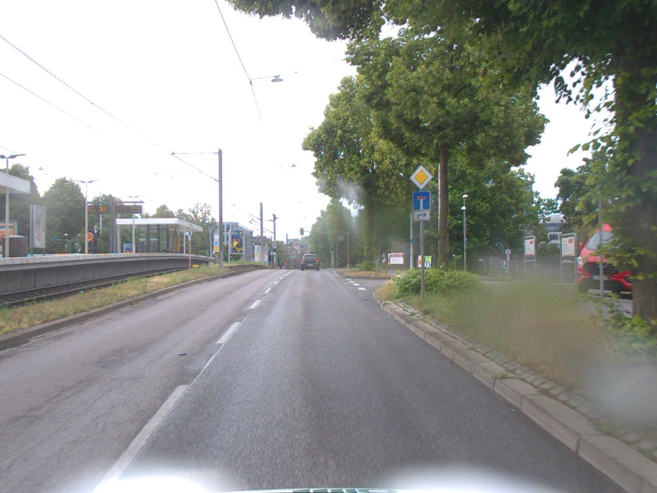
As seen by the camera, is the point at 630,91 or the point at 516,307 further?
the point at 516,307

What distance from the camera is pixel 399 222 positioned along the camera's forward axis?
202ft

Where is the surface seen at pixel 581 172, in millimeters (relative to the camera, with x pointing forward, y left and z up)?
(66652, -25157, 7002)

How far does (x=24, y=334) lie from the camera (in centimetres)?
1067

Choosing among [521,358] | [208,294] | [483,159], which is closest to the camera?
[521,358]

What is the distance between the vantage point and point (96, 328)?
12.5 m

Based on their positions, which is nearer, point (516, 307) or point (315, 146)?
point (516, 307)

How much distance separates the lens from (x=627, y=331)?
6.67 metres

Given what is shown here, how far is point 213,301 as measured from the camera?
61.4 feet

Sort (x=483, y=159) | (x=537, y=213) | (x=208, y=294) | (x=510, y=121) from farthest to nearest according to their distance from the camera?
(x=537, y=213) → (x=208, y=294) → (x=483, y=159) → (x=510, y=121)

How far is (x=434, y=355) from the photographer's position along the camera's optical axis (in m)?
9.57

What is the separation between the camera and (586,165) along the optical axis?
65651mm

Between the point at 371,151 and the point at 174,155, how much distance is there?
1321 centimetres

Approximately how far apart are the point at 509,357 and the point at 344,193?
3071 centimetres

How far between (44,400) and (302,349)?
4155mm

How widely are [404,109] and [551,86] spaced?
30.0ft

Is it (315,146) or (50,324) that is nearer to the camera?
(50,324)

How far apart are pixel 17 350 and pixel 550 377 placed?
24.3 ft

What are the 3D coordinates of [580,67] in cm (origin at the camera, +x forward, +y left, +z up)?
(826, -310, 210)

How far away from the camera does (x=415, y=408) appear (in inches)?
249

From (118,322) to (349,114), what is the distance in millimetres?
25796

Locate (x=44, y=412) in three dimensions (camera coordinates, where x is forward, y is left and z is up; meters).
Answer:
(6.03, 2.60, -1.45)

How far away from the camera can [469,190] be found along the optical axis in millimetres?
56832
